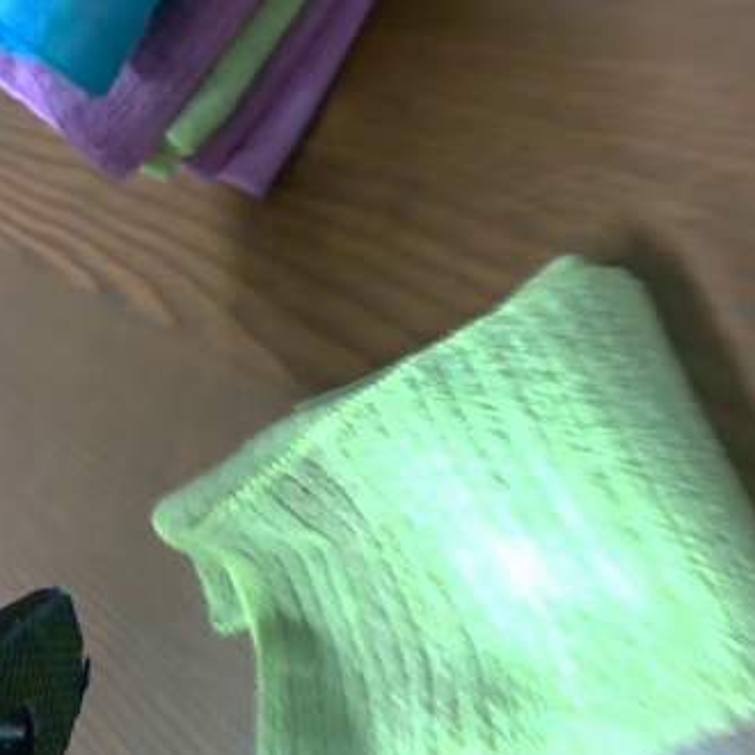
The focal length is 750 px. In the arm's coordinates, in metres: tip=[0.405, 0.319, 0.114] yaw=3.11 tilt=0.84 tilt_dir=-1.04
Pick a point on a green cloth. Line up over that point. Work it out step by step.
Green cloth: at (474, 543)
Going straight down, the gripper lands at: (633, 609)
Gap right in the image ≈ -0.039 m
Gap up in the image ≈ 0.015 m
Image right, in the arm's axes = (cos(yaw), sin(yaw)) = (cos(3.11), sin(3.11)) = (-1.000, 0.032)
Image up, in the arm's axes = (-sin(yaw), cos(yaw)) = (-0.032, -1.000)
Move = gap right * image right + gap up * image up = -0.039 * (-1.000, 0.032) + 0.015 * (-0.032, -1.000) = (0.039, -0.016) m
Target = tip + move = (0.405, 0.319) + (0.039, -0.016) = (0.444, 0.303) m
Distance to move = sqrt(0.039^2 + (-0.016)^2) = 0.042 m
Lined up to begin with (within 0.02 m)? 0.042 >= 0.02, so no
